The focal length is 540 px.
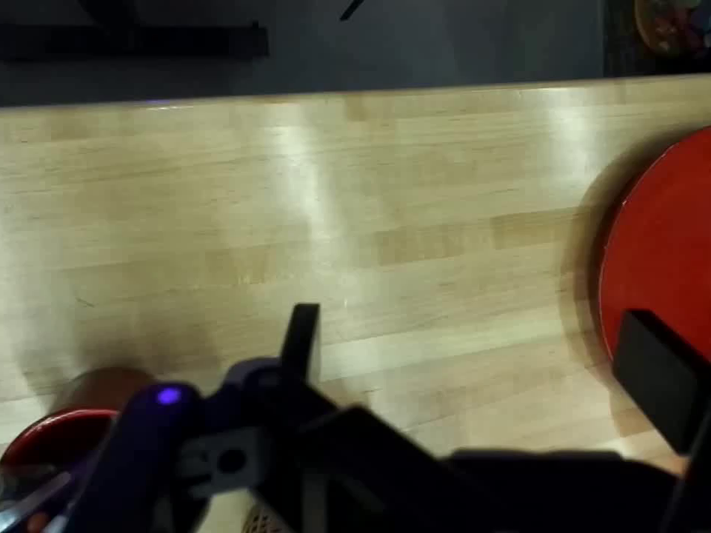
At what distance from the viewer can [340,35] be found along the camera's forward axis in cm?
132.3

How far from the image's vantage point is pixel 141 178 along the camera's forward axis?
35.1 centimetres

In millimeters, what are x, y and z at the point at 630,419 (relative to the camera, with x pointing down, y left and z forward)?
(139, -250, 487)

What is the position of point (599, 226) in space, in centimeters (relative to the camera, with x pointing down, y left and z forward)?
(-3.3, -20.4, 44.9)

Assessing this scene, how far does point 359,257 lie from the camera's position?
1.302 ft

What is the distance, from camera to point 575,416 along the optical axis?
470 mm

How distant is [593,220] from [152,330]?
0.352m

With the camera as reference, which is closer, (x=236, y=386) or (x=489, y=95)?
(x=236, y=386)

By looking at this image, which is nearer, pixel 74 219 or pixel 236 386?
pixel 236 386

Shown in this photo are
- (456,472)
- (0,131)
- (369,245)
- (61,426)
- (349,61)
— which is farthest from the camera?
(349,61)

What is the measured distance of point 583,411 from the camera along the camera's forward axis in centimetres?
47.1

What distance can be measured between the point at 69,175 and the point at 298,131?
5.72 inches

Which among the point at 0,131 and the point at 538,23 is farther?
the point at 538,23

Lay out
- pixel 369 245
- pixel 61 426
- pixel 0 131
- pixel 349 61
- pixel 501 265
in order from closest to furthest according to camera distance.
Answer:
1. pixel 61 426
2. pixel 0 131
3. pixel 369 245
4. pixel 501 265
5. pixel 349 61

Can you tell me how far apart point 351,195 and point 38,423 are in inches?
9.11

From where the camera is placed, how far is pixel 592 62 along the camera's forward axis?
5.011 feet

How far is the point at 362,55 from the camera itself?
134.6cm

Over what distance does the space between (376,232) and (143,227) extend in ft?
0.519

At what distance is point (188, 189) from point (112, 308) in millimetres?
91

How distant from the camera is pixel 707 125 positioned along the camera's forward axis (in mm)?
464

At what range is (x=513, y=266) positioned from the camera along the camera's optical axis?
1.419 ft

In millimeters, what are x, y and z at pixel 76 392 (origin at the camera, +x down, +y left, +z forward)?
(73, 160, 317)

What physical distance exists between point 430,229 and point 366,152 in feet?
0.247
